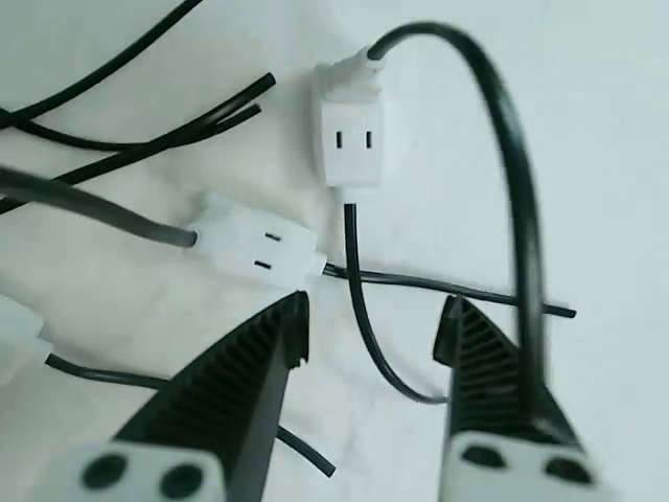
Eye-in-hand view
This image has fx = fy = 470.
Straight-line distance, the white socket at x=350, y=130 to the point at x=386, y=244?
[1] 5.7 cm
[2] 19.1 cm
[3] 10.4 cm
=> [1] 5.7 cm
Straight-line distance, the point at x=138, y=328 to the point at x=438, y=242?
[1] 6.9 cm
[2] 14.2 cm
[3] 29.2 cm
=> [2] 14.2 cm
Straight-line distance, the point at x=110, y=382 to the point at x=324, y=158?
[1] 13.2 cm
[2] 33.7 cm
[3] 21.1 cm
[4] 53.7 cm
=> [1] 13.2 cm
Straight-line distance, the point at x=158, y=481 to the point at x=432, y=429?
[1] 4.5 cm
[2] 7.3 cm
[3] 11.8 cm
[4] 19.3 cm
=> [4] 19.3 cm
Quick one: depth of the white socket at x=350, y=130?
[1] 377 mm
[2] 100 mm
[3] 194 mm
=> [3] 194 mm
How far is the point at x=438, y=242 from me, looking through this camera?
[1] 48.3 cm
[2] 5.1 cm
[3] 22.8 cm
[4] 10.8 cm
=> [3] 22.8 cm
